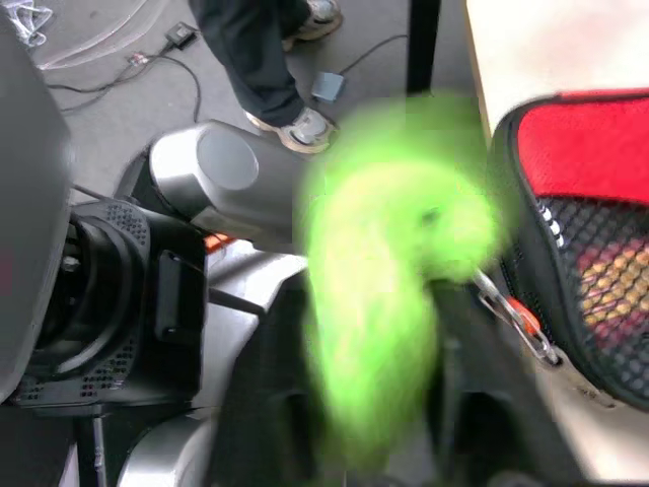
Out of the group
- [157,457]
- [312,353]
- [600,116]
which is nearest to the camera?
[312,353]

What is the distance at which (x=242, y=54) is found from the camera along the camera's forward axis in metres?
0.901

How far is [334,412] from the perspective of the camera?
0.066 metres

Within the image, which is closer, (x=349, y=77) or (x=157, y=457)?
(x=157, y=457)

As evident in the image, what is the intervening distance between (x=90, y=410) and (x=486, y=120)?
0.892 ft

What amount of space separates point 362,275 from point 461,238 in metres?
0.022

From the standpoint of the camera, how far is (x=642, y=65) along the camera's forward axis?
8.04 inches

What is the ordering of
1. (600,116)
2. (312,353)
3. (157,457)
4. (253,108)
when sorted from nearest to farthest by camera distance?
(312,353) < (600,116) < (157,457) < (253,108)

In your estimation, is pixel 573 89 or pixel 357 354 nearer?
pixel 357 354

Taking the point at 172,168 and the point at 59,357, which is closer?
the point at 59,357

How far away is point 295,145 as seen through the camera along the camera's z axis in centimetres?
109.4

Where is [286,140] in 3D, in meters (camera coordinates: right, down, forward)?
(-0.089, -0.283, 1.102)

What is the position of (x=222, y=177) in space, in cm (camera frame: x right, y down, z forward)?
(-7.6, -5.3, 31.7)

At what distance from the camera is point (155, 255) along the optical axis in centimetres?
26.1

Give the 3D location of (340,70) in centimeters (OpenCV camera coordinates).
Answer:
(6.5, -52.4, 120.8)

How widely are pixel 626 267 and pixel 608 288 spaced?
0.037 feet

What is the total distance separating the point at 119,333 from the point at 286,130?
91.9 centimetres

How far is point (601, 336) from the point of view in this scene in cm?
14.5

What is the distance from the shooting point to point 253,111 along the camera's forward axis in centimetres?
103.8

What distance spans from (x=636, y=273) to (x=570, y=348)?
3.8 centimetres

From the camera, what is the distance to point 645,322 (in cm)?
14.4

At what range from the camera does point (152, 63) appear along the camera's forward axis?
4.390ft

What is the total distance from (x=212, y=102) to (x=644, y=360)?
1.291 meters
